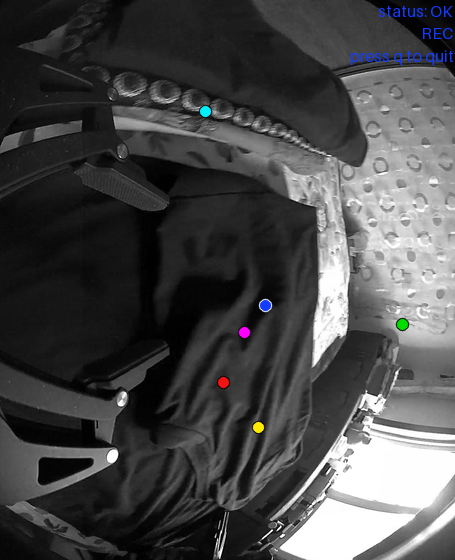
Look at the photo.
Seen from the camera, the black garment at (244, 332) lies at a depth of 19.2 cm.
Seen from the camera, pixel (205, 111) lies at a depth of 11.6 cm.
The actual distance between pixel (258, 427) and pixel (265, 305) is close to 17.1 cm.
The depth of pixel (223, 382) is 18.2 cm.
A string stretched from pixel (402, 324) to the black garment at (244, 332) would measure 211.8 cm.
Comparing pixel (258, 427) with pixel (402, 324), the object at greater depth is pixel (402, 324).
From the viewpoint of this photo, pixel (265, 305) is 20.1 cm away.
